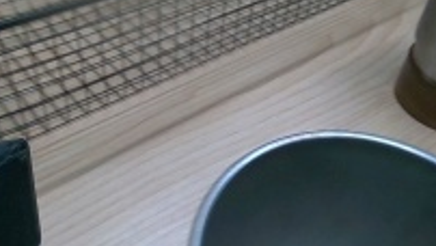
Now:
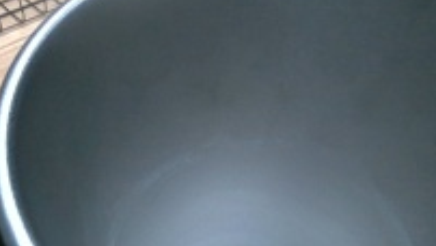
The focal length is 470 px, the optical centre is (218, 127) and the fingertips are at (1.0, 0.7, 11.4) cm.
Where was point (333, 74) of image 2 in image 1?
[379, 214]
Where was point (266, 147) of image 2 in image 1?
out of view
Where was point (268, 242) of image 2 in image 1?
out of view
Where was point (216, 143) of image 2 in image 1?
out of view
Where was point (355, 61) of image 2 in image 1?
[396, 208]
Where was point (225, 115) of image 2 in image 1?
[297, 233]
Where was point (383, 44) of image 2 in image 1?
[416, 201]
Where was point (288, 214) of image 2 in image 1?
out of view
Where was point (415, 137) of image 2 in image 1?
out of view
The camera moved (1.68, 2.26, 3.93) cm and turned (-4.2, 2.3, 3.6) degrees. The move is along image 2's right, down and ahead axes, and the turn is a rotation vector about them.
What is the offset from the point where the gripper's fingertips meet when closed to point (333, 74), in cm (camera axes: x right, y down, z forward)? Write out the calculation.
In image 1: (379, 214)
Lens distortion: small
Without the rotation = (379, 214) rotated by (4.2, -2.3, -3.6) degrees = (361, 168)
Shift in y = 168 - 74 = 94 px
Pixels from centre = 168 - 127 = 41 px
Depth = (focal length * move down - pixels from centre * move ahead) / shift = (470 * 2.26 - 41 * 3.93) / 94 = (1062.2 - 161.13) / 94 = 901.07 / 94 = 9.6 cm
Right of the camera = (x - centre x) * depth / focal length = (333 - 218) * 9.6 / 470 = 2.3 cm
Down from the camera = (y - centre y) * depth / focal length = (74 - 127) * 9.6 / 470 = -1.1 cm
Offset = (right, down, depth) - fingertips = (2.3, -1.1, 9.6) - (1.0, 0.7, 11.4) = (1.3, -1.8, -1.8) cm
Between the fingers? no
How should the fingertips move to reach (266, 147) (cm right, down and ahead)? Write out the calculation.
In image 1: out of view, so can't triangulate
Estimated depth ≈ 10.8 cm
Right of the camera = (x - centre x) * depth / focal length = (266 - 218) * 10.8 / 470 = 1.1 cm
Down from the camera = (y - centre y) * depth / focal length = (147 - 127) * 10.8 / 470 = 0.5 cm
Offset = (right, down, depth) - fingertips = (1.1, 0.5, 10.8) - (1.0, 0.7, 11.4) = (0.1, -0.2, -0.6) cm
Between the fingers? yes
